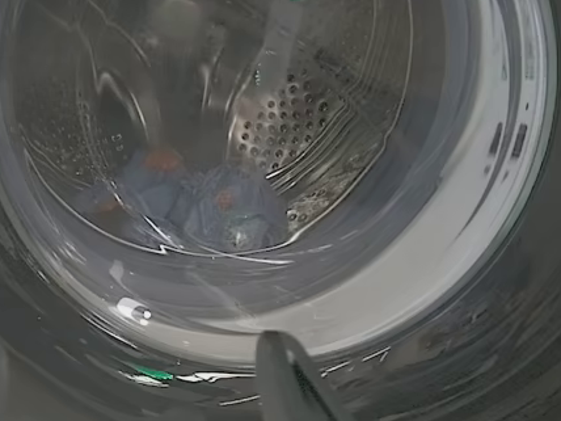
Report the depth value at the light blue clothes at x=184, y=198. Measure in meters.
roughly 0.424 m
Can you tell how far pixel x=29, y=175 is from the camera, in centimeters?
roughly 37.3 cm
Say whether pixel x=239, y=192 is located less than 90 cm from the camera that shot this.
yes
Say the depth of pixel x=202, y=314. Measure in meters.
roughly 0.423 m
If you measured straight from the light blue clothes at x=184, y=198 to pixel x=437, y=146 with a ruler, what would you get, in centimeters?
roughly 16.1 cm
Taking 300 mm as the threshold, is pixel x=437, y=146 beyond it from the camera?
yes
